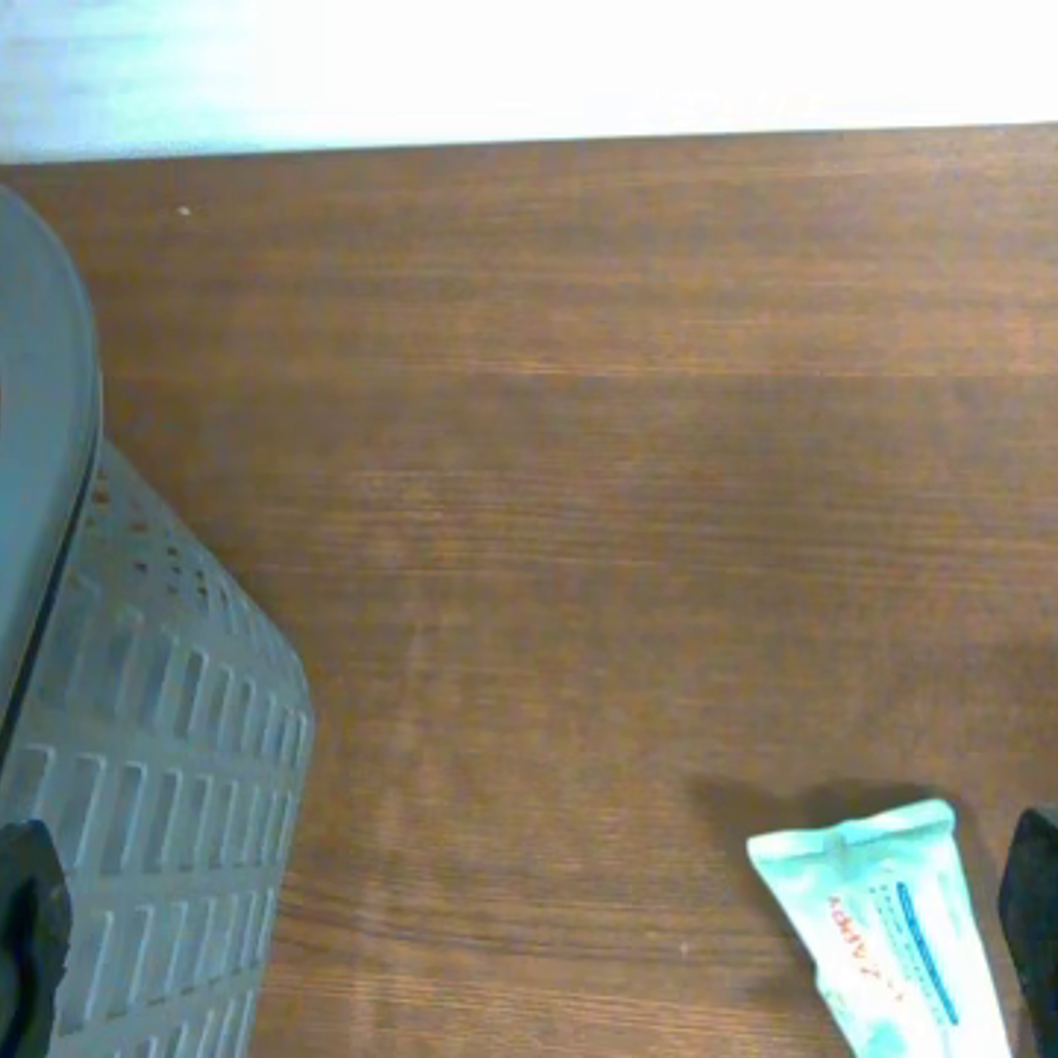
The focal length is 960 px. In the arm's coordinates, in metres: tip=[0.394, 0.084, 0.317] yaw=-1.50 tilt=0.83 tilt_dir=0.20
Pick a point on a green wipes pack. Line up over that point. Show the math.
Green wipes pack: at (862, 877)
Where the gripper would land: (648, 890)
Offset right in the image: about 0.083 m
Offset up in the image: about 0.005 m
Image right, in the arm's axes = (cos(yaw), sin(yaw)) = (cos(-1.50), sin(-1.50)) = (0.071, -0.997)
Image up, in the arm's axes = (-sin(yaw), cos(yaw)) = (0.997, 0.071)
Move = offset right * image right + offset up * image up = 0.083 * (0.071, -0.997) + 0.005 * (0.997, 0.071) = (0.011, -0.082) m
Target = tip + move = (0.394, 0.084) + (0.011, -0.082) = (0.405, 0.002) m
Length of the move = sqrt(0.011^2 + (-0.082)^2) = 0.083 m
Already lined up (within 0.02 m)? 0.083 >= 0.02, so no
